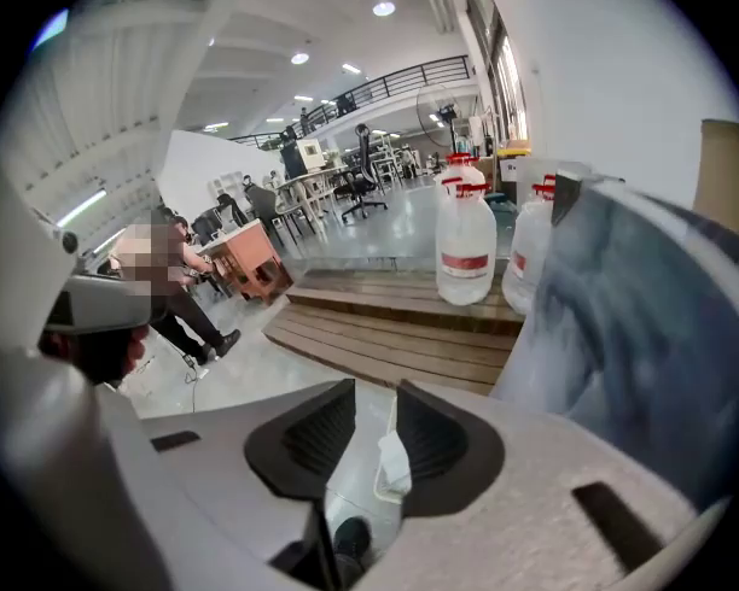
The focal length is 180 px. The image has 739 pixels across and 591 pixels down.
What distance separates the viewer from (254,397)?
94.2 centimetres

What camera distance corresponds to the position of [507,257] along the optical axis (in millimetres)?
865

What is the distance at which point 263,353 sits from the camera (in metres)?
1.23

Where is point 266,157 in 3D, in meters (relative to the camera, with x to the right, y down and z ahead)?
(-3.435, -4.536, 4.605)

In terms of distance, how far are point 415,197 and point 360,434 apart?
10.279ft

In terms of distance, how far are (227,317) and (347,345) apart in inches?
71.53

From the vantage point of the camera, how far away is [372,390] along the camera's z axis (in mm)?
838

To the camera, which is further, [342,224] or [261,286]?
[342,224]

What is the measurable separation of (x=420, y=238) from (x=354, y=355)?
3.255 ft

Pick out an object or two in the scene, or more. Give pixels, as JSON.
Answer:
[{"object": "towel", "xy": [390, 460]}]

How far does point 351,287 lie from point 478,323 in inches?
31.66

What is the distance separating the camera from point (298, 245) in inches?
84.72

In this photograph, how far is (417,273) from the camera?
3.763 feet

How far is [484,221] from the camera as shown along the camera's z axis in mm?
603

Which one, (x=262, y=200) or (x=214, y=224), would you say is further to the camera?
(x=214, y=224)

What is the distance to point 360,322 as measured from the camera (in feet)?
3.55

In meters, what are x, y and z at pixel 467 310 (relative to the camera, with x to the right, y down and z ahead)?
(0.467, 0.074, 0.796)

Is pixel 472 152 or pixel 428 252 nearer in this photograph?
pixel 428 252
